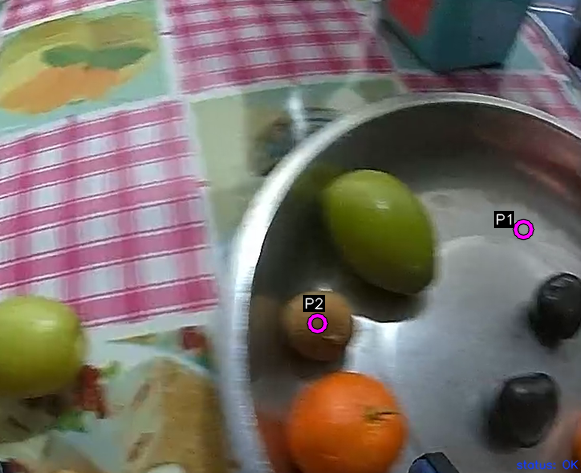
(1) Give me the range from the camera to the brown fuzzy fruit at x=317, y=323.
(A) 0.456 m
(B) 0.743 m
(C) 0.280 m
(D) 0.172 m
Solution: (D) 0.172 m
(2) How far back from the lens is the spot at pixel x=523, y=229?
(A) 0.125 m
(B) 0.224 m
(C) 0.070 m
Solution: (B) 0.224 m
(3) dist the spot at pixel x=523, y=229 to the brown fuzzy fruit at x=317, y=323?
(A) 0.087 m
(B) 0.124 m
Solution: (B) 0.124 m
